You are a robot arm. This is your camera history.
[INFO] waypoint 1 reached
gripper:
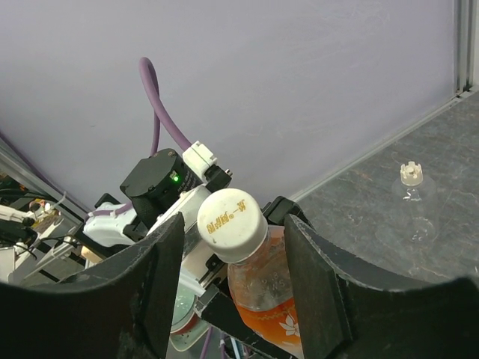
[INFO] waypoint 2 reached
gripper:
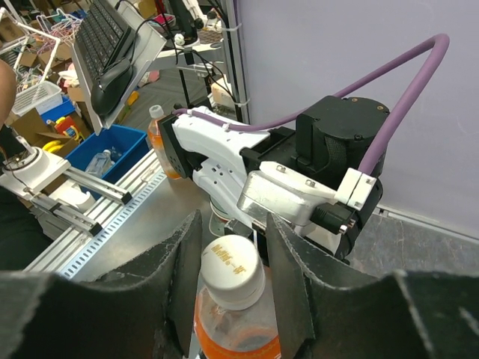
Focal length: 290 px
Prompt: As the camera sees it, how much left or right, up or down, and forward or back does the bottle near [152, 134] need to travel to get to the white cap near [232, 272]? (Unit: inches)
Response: right 8.2, down 6.1, back 22.9

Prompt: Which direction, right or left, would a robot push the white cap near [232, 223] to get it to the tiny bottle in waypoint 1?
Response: right

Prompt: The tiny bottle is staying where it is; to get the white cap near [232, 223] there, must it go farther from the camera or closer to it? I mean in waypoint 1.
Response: farther

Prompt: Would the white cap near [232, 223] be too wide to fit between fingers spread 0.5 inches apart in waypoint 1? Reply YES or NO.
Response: YES

